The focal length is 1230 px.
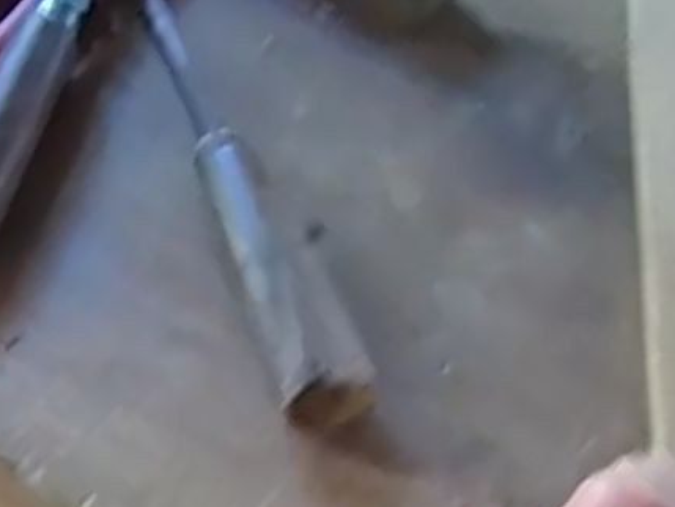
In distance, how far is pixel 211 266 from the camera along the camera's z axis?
17.55 inches

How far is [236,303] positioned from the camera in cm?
43.6

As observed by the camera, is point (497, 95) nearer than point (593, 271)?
No

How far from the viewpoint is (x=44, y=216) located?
1.563ft

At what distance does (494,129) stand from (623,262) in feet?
0.26

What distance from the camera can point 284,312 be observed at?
1.408 ft

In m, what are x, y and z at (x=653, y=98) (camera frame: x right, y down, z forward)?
(0.126, -0.063, 0.533)

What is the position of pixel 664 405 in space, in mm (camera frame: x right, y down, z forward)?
(110, 52, 444)

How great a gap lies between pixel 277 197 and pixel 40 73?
0.11 metres

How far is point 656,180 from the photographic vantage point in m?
0.51

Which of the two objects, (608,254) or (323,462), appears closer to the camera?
(323,462)

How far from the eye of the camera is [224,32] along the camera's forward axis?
0.54m

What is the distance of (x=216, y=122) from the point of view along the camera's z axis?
1.627ft

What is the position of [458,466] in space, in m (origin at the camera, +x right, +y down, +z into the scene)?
(0.040, 0.073, 0.430)

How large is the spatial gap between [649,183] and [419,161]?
0.09 m

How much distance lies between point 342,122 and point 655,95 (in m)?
0.13

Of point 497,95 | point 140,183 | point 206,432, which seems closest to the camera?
point 206,432

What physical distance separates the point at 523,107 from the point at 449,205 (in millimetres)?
63

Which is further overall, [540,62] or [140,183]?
[540,62]

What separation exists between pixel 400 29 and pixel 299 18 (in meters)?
0.04

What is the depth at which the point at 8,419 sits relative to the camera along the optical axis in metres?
0.43

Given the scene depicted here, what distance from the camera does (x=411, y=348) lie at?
0.45 m

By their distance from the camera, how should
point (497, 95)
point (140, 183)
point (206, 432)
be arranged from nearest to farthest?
1. point (206, 432)
2. point (140, 183)
3. point (497, 95)
